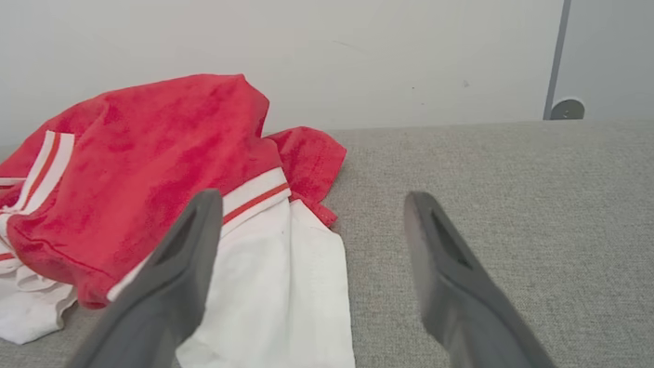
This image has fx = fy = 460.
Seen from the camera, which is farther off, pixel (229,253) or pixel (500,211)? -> pixel (500,211)
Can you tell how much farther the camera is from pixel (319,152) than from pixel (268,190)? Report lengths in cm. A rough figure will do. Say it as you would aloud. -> seven centimetres
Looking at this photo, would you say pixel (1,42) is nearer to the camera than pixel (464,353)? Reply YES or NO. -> NO
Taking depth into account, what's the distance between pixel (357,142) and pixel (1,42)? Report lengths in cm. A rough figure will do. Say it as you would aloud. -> fifty-three centimetres
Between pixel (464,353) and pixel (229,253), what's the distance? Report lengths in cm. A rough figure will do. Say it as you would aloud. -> sixteen centimetres
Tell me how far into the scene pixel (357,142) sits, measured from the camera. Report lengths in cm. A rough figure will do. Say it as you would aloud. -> thirty-nine centimetres
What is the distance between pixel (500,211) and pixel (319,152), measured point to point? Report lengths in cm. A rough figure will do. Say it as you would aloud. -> thirteen centimetres
